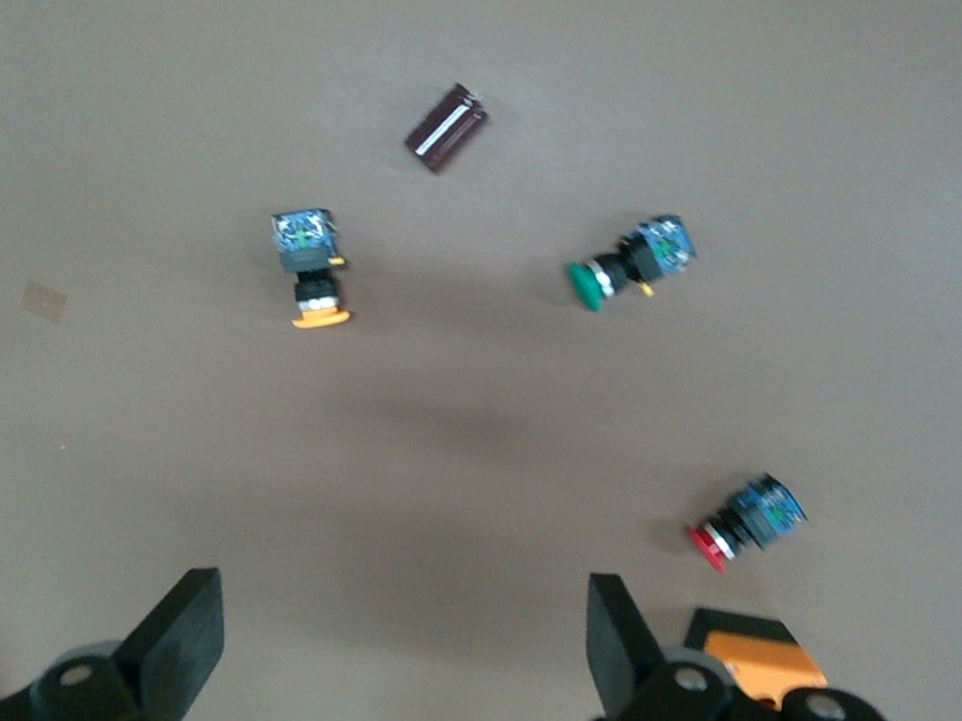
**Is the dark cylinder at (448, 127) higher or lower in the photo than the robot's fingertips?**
higher

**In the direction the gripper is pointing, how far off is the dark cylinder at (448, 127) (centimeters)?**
25.5 cm

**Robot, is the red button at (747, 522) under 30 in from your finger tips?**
yes

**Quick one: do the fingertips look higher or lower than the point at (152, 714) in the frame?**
higher

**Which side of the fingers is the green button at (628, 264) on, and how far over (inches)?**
5.2 in to the right

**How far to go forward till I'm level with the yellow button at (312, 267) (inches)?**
10.4 in

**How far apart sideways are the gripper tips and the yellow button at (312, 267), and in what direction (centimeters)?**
7.9 cm to the left

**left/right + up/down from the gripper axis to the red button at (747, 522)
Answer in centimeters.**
23.4 cm to the right, then 9.6 cm down

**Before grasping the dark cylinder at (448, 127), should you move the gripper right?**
yes

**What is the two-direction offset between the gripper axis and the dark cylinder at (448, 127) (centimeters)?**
1.1 cm to the right, then 17.9 cm up

